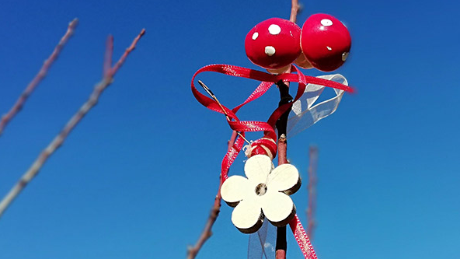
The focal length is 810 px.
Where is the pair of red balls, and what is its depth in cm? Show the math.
Location: (299, 43)
Edge pixels: (244, 46), (351, 42)
Size in the image = sqrt((351 - 244)**2 + (46 - 42)**2) = 107 px
Real size ~ 4.2 cm
Depth = focal length * real size / size in the image = 810 * 4.2 / 107 = 31.8 cm
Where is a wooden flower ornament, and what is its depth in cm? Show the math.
Location: (261, 194)
Edge pixels: (231, 215), (296, 169)
Size in the image = sqrt((296 - 231)**2 + (215 - 169)**2) = 80 px
Real size ~ 3.0 cm
Depth = focal length * real size / size in the image = 810 * 3.0 / 80 = 30.4 cm
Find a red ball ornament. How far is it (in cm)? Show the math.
Location: (325, 42)
Edge pixels: (315, 14), (334, 70)
Size in the image = sqrt((334 - 315)**2 + (70 - 14)**2) = 59 px
Real size ~ 2.3 cm
Depth = focal length * real size / size in the image = 810 * 2.3 / 59 = 31.6 cm
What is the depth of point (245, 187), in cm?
30.2
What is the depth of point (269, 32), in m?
0.316
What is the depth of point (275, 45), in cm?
31.5
